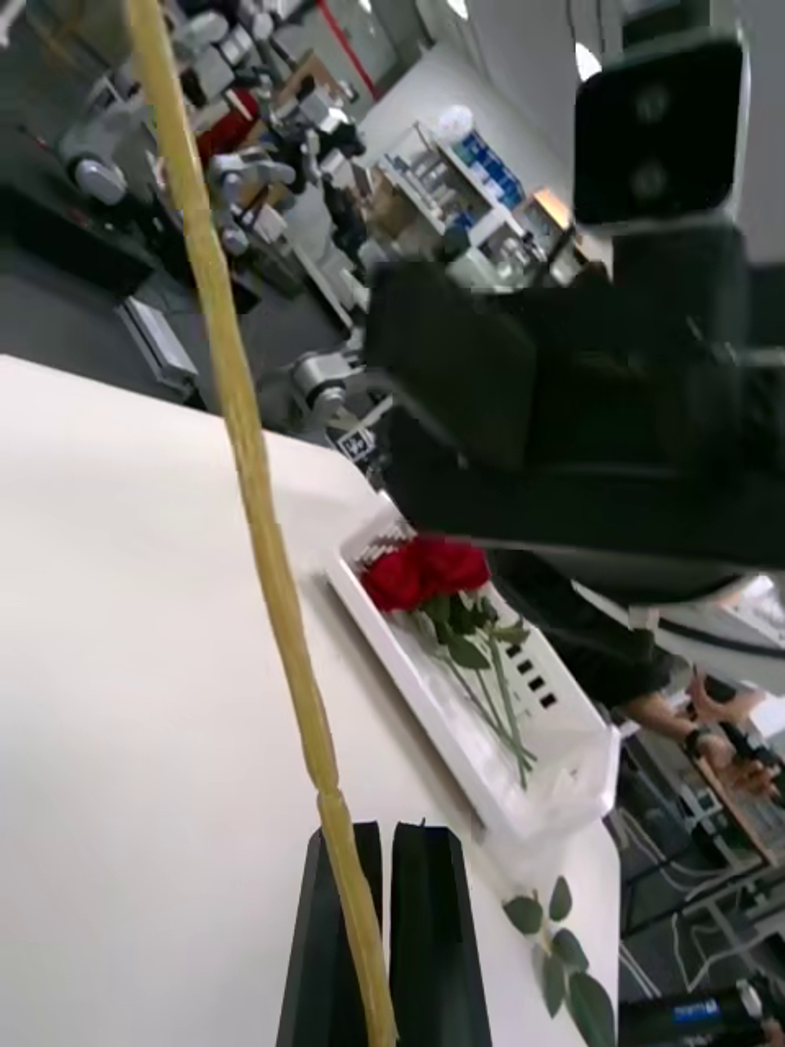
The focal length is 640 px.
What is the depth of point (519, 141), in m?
5.216
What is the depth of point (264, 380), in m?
3.191
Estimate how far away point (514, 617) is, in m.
0.828
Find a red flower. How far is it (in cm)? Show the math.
Pixel: (416, 573)
Edges: (413, 539), (431, 595)
Size in pixels = sqrt((431 - 413)^2 + (595 - 539)^2) = 59 px
Actual size: about 6.8 cm
Depth = focal length * actual size / size in pixels = 640 * 6.8 / 59 = 73.8 cm
